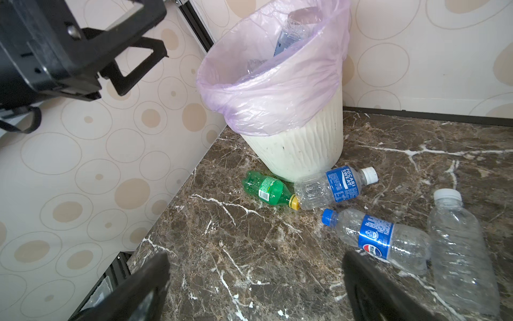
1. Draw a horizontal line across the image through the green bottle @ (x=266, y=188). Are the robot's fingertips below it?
Yes.
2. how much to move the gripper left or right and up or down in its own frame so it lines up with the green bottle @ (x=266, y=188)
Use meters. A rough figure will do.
Move the gripper 0.03 meters to the right and 0.16 meters down.
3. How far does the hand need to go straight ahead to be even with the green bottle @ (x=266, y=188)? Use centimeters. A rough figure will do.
Looks like 29 centimeters.
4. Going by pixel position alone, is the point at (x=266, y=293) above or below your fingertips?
In the image, the point at (x=266, y=293) is below the fingertips.
